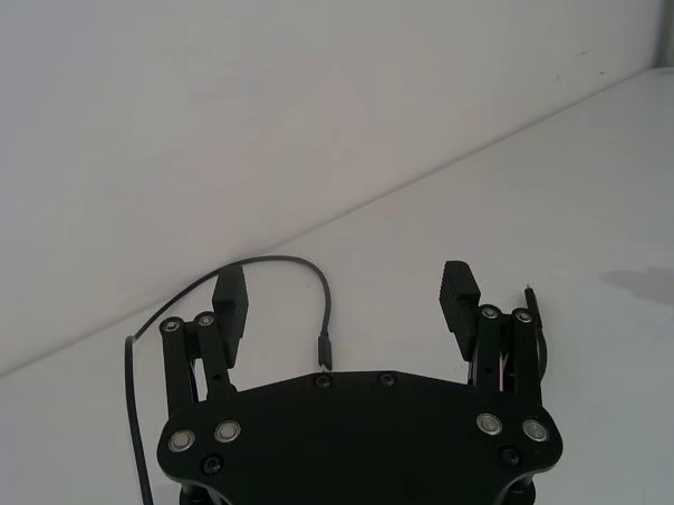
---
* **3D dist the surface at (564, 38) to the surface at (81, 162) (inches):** 25
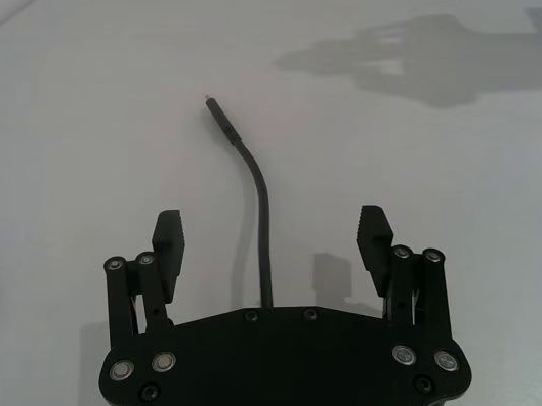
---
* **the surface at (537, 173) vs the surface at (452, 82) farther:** surface at (452, 82)
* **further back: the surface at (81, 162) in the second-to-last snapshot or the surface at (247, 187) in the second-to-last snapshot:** surface at (247, 187) in the second-to-last snapshot
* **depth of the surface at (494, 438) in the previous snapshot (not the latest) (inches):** 4
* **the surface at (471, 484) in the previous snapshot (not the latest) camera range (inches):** 4
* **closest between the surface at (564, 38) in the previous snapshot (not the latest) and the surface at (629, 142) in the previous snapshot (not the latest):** surface at (629, 142) in the previous snapshot (not the latest)
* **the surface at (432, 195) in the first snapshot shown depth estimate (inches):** 22
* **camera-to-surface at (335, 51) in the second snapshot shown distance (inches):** 11
